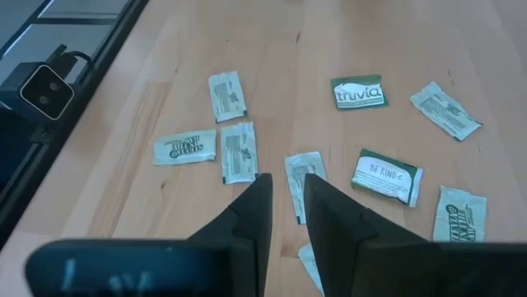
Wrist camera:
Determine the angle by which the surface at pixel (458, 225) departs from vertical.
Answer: 89°
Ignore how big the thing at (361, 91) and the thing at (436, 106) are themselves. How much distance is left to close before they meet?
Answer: 0.023 meters
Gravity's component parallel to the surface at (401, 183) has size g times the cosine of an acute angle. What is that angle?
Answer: 87°
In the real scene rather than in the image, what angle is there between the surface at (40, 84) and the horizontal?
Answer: 82°
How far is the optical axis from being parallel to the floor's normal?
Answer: 31°
